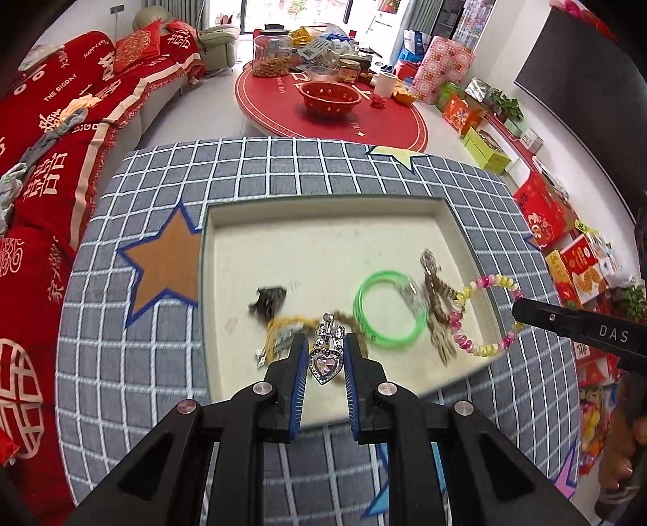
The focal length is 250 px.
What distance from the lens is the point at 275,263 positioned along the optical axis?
0.799ft

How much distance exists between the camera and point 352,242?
269mm

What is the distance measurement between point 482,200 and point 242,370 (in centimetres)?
44.6

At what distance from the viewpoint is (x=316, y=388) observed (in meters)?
0.198

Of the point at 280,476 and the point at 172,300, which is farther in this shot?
the point at 172,300

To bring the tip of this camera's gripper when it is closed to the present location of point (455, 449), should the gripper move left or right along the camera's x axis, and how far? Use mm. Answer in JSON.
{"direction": "right", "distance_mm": 37}

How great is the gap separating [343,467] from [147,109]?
157.1 centimetres

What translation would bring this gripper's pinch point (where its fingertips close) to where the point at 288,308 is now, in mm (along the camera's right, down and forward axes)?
(-34, -6, 94)

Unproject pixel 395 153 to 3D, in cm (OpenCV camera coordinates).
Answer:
(11.8, -21.0, 37.6)

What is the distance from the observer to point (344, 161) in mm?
340

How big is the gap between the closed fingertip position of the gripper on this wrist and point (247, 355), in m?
0.103

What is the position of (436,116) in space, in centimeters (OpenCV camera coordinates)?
(99.8, -145.2, 176.5)

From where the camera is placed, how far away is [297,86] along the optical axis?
702 mm

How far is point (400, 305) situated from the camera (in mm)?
244

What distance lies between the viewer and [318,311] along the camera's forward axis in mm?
228

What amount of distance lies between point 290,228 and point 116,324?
8.62 inches

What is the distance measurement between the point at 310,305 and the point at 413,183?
0.250 m

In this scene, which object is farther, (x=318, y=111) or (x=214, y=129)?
(x=214, y=129)

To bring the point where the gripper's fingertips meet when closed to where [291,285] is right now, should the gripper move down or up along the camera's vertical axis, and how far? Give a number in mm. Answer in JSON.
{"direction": "up", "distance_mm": 26}

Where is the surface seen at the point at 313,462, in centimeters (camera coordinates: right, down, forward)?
(-1.1, 15.7, 16.9)

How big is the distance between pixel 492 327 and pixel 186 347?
12.42 inches

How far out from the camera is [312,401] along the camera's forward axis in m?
0.192

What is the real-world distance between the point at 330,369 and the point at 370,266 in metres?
0.156

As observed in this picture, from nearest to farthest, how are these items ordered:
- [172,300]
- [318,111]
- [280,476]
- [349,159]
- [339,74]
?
[280,476] → [172,300] → [349,159] → [318,111] → [339,74]

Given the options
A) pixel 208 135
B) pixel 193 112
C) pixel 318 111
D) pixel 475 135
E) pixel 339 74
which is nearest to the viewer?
pixel 318 111

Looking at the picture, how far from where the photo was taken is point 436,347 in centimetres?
23.1

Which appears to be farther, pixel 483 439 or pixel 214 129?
pixel 214 129
